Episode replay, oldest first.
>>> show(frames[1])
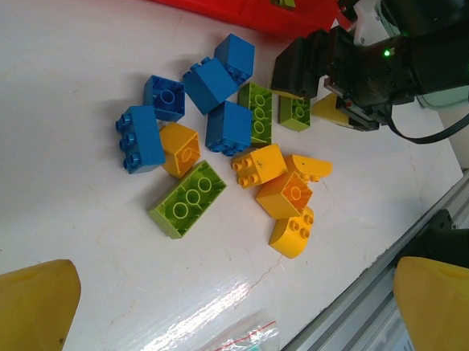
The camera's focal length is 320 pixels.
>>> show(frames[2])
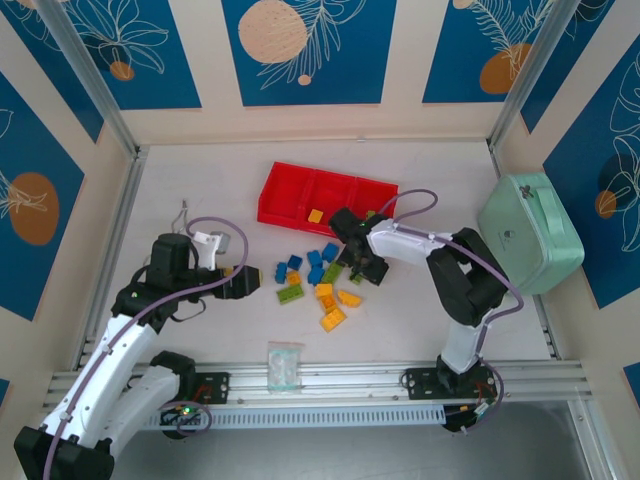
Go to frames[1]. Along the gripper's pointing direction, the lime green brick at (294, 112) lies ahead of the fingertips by 27.8 centimetres.
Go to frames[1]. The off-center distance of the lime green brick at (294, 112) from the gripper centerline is 6.9 centimetres to the right.
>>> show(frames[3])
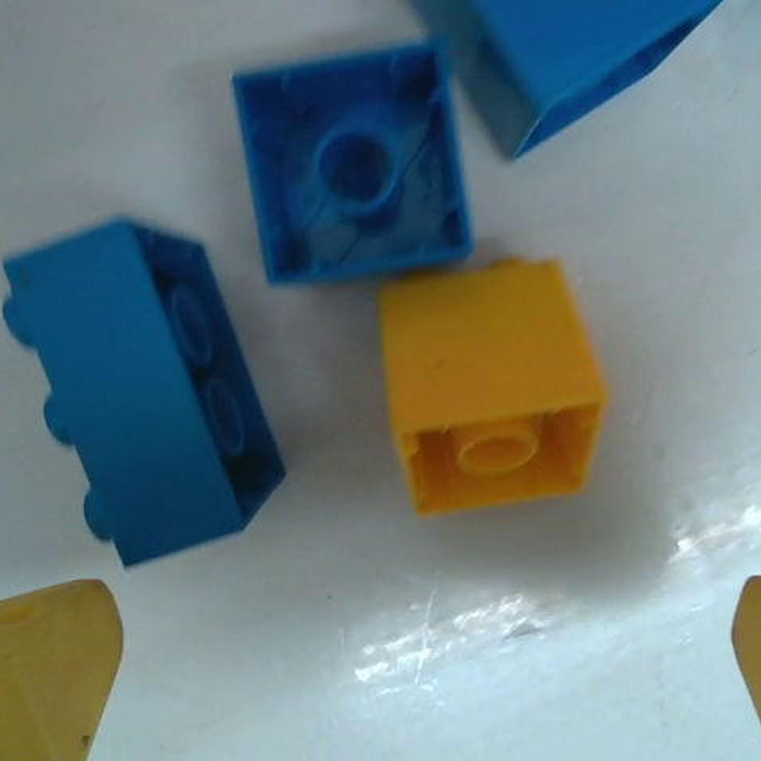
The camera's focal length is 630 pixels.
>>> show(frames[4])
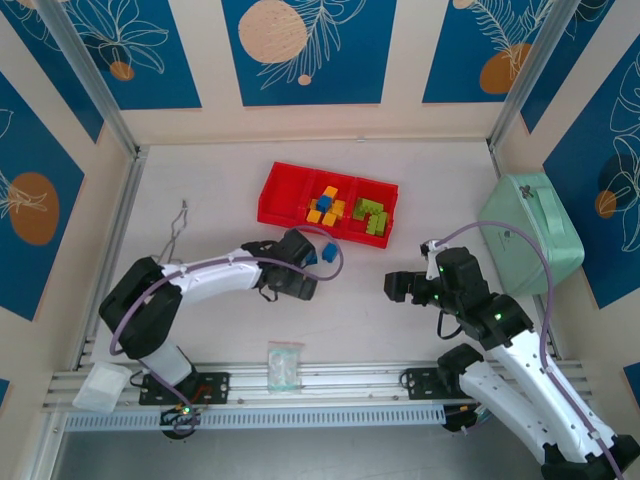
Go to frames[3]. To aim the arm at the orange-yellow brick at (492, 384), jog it 1.0 centimetres to the right and 3.2 centimetres up.
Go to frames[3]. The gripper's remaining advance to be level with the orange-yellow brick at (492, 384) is 1.2 centimetres.
